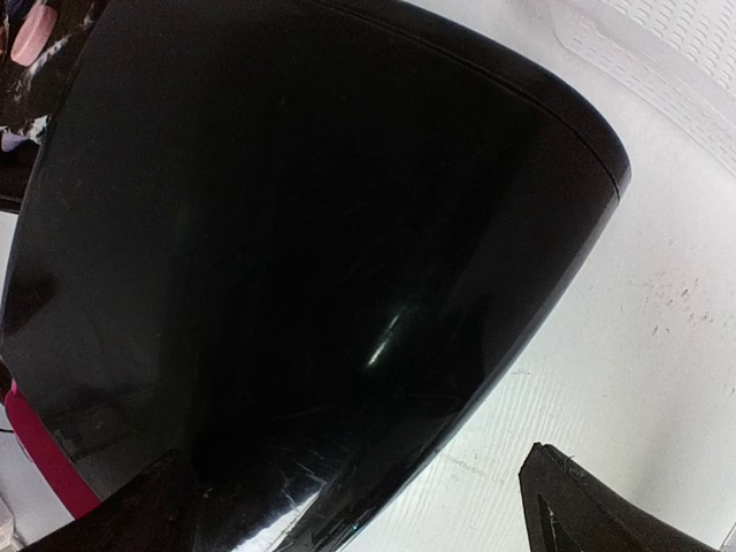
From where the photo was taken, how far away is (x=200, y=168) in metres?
0.087

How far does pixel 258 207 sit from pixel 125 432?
0.084m

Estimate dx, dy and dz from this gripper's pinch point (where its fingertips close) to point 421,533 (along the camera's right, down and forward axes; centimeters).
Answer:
(4.8, 15.3, 17.4)

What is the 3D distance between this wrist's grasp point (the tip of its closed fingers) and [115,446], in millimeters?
82

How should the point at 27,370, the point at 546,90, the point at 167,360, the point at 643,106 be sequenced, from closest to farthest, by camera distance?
1. the point at 546,90
2. the point at 167,360
3. the point at 27,370
4. the point at 643,106

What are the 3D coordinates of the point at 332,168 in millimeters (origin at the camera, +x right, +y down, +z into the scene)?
(-6, -22, 78)

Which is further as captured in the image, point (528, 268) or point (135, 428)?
point (135, 428)

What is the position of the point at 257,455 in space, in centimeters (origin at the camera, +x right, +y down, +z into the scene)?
(-2.6, 4.4, 8.9)

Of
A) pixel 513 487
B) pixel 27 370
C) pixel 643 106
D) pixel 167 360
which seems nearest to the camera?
pixel 167 360

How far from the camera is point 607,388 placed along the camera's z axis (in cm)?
22.4

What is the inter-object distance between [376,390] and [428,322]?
0.72 inches

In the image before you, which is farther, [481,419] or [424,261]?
[481,419]

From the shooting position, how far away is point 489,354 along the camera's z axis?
0.081 metres

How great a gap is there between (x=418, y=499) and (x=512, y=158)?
274mm

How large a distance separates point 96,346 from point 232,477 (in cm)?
5.9

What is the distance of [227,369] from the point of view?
0.089m

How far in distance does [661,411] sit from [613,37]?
26.5 cm

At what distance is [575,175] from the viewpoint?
7.3 centimetres

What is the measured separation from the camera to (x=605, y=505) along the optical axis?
0.199 ft

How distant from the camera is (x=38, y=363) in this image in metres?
0.115

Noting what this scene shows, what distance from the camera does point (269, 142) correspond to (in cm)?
8.1

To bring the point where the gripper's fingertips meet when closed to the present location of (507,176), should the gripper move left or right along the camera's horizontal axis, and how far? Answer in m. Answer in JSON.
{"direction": "right", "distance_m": 0.029}

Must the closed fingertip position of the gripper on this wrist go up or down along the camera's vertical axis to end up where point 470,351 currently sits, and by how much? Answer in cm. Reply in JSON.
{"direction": "up", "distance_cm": 3.6}

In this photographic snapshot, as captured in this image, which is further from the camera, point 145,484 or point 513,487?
point 513,487

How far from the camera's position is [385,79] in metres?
0.076

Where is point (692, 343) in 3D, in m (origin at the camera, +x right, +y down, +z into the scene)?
(0.230, 0.045, 0.204)

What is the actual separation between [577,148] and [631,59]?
22.8cm
